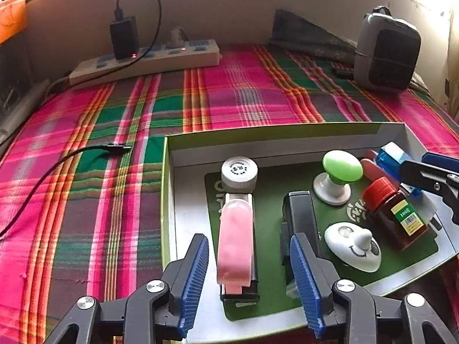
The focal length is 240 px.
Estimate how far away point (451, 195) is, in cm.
10.9
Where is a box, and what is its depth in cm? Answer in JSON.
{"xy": [288, 154], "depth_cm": 21.3}
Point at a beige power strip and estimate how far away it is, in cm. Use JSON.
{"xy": [197, 53], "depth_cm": 33.3}
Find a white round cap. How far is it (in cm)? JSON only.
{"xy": [238, 170], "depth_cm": 17.8}
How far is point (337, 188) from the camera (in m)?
0.184
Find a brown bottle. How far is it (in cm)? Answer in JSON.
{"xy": [388, 207], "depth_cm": 15.5}
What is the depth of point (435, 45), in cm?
45.9
